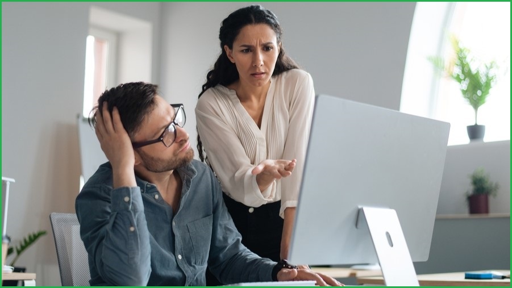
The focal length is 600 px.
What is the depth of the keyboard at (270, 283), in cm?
110.8
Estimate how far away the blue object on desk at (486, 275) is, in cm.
193.6
